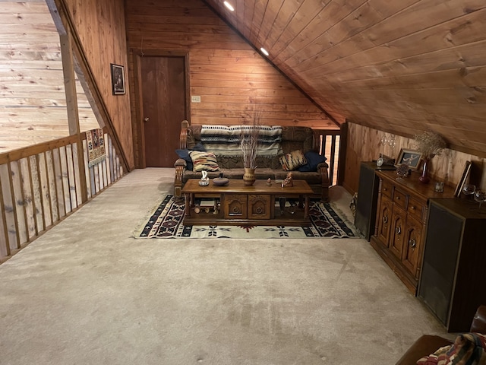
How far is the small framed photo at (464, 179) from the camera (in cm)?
240.6
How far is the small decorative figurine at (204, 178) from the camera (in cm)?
396.0
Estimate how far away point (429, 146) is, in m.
2.82
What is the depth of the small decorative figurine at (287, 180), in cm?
396.7
